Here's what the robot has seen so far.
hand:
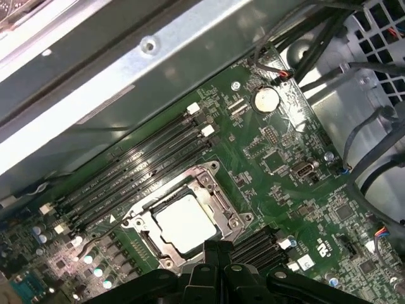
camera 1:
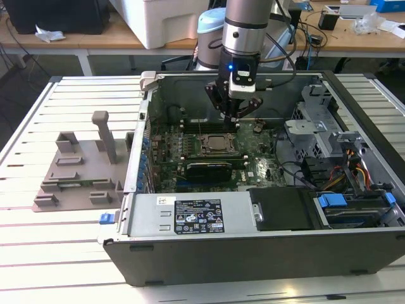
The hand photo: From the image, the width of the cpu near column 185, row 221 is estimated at 4 centimeters.
